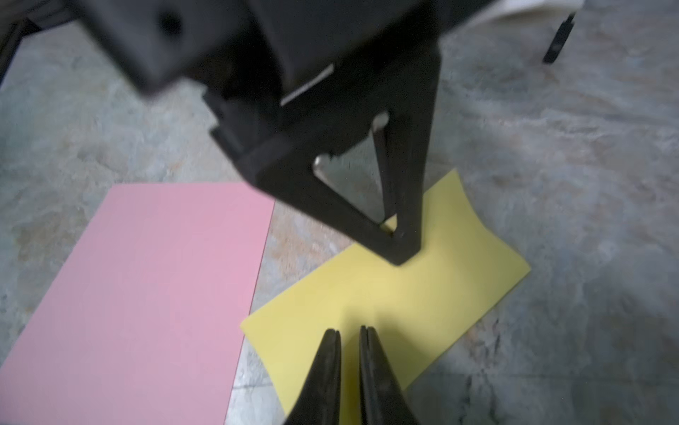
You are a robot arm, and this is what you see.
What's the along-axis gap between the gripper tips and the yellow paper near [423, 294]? 2.0 cm
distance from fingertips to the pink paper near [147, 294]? 11.2 cm
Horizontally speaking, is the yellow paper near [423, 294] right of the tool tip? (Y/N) Y
